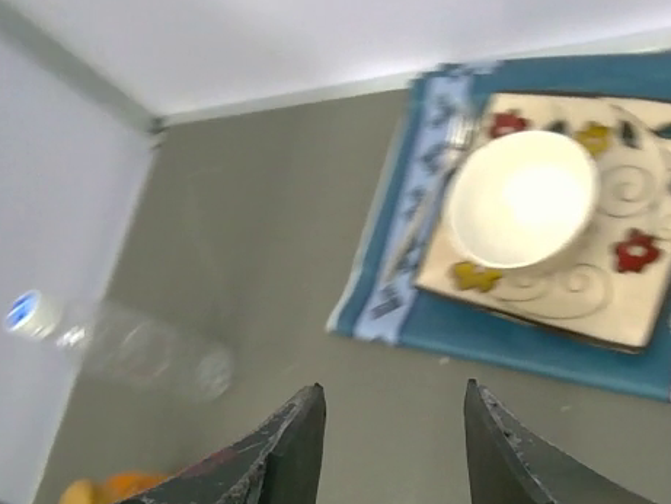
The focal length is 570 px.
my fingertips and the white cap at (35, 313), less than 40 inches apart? yep
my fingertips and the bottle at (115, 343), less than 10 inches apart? nope
